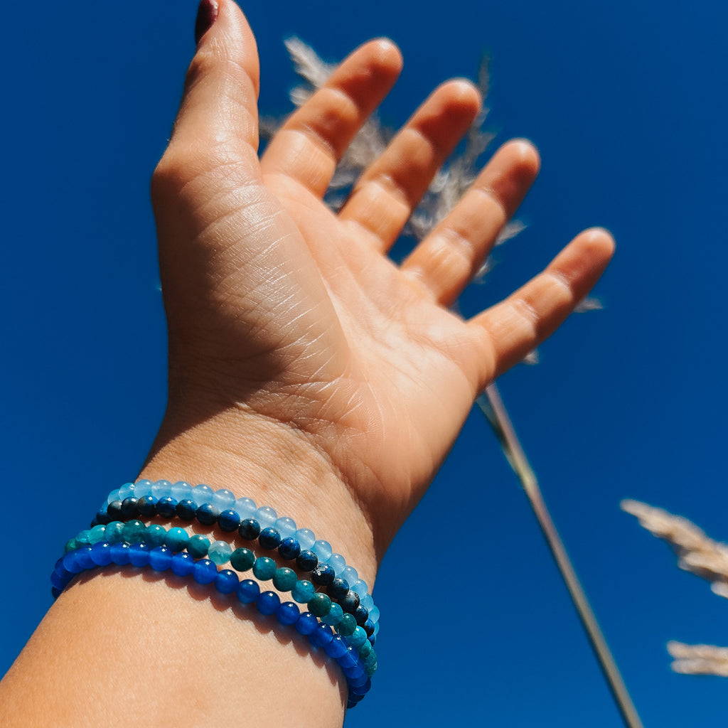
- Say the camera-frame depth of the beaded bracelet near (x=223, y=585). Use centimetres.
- 13.3 cm from the camera.
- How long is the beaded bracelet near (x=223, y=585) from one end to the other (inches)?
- Around 2.5 in long.
